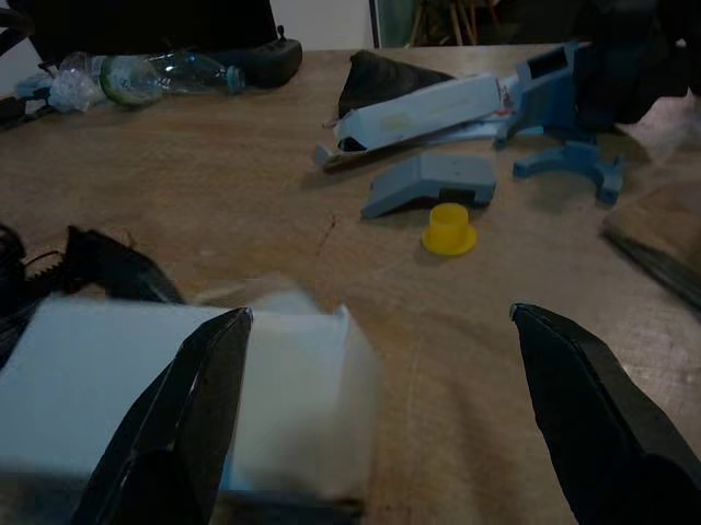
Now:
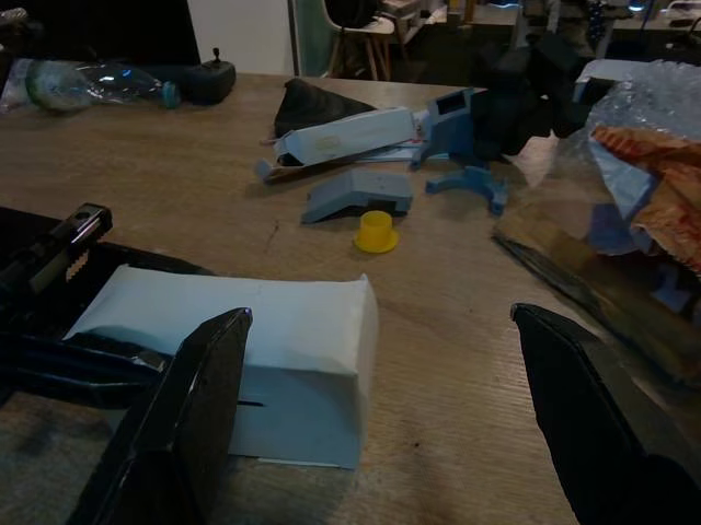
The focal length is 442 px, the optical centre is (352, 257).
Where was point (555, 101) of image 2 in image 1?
[695, 47]
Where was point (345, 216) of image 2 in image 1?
[413, 209]
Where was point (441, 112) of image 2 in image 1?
[535, 75]
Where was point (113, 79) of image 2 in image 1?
[178, 68]
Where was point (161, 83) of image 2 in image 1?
[225, 68]
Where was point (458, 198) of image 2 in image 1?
[555, 183]
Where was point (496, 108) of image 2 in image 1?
[610, 64]
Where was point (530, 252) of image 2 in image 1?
[658, 256]
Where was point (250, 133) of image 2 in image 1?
[313, 116]
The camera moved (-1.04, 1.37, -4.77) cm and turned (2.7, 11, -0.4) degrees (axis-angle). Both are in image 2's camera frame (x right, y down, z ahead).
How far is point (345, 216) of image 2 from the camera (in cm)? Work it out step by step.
In image 1: (413, 209)
Lens distortion: small
With the camera's turn undone = (413, 209) rotated by (-2.7, -11, 0.4) degrees = (328, 230)
Parallax in x = 328 - 345 = -17 px
Pixels from centre = 328 - 352 = -24 px
Depth = (focal length * move right - pixels from centre * move ahead) / parallax = (442 * (-1.04) - (-24) * (-4.77)) / (-17) = (-459.68 - 114.48) / (-17) = -574.16 / (-17) = 33.8 cm
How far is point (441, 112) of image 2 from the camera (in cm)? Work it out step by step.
In image 1: (535, 75)
Lens distortion: small
With the camera's turn undone = (535, 75) rotated by (-2.7, -11, 0.4) degrees = (441, 109)
Parallax in y = 109 - 112 = -3 px, too small to triangulate
Estimated depth ≈ 38.4 cm
